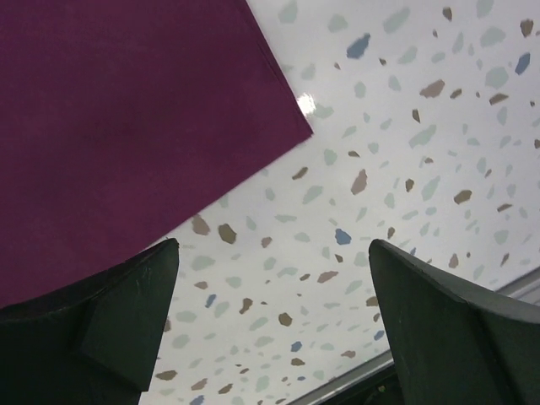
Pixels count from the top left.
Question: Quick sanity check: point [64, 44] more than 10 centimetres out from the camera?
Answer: Yes

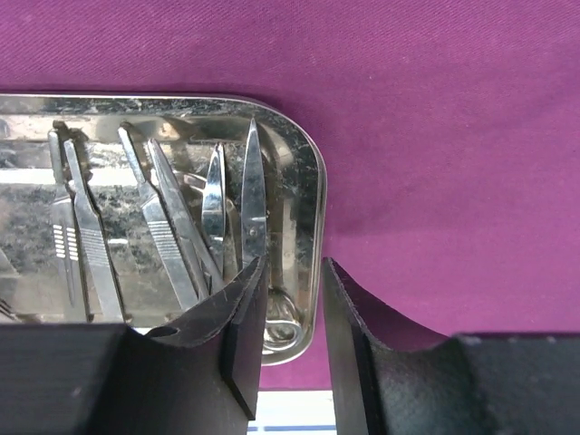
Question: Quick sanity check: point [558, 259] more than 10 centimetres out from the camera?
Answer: Yes

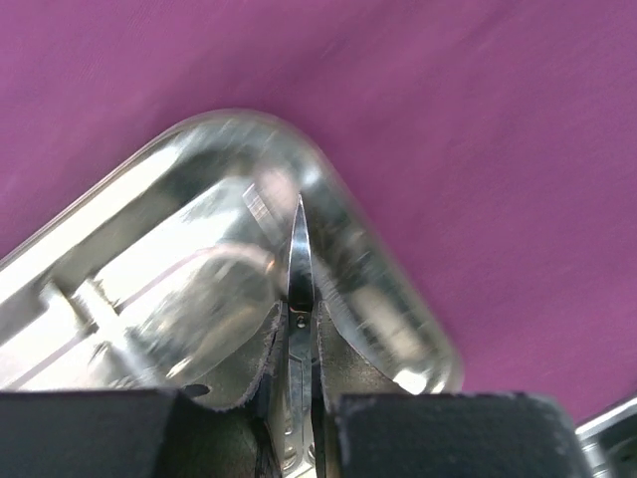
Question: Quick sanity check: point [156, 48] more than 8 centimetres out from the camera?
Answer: Yes

